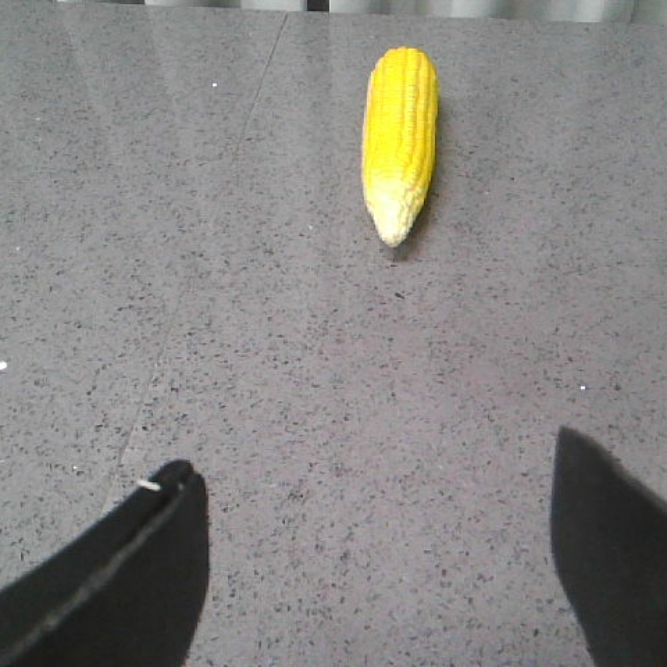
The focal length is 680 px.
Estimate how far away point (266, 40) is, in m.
0.60
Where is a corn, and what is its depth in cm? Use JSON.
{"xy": [399, 139], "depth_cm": 42.3}
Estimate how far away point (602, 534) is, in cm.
9.6
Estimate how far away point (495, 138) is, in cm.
50.0
